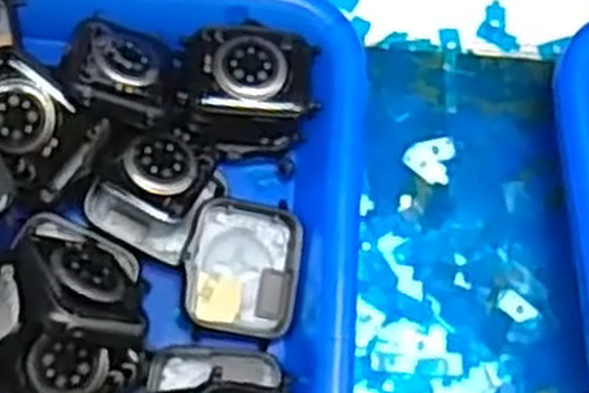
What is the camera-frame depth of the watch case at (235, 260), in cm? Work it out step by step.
Edges: (241, 203), (241, 336)
Actual size across the view ≈ 4.4 cm
Apparent size = 336 − 203 = 133 px
Focal length ≈ 1020 px
Distance from the camera = focal length × actual size / apparent size = 1020 × 4.4 / 133 = 33.7 cm
